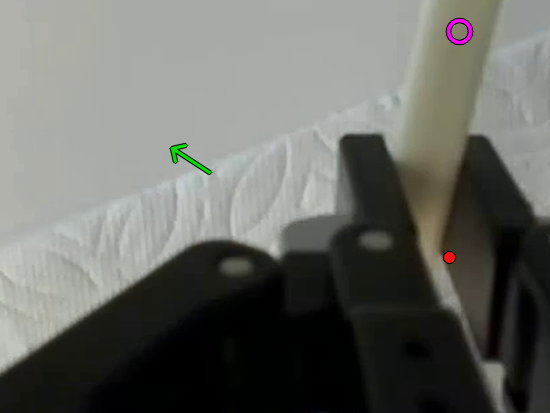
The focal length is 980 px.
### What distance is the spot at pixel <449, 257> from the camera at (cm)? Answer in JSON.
{"estimate_cm": 16.6}

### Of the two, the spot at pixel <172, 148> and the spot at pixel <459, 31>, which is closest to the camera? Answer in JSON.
{"estimate": "spot at pixel <459, 31>"}

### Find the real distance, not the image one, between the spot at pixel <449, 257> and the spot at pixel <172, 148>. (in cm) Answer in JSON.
{"estimate_cm": 7.7}

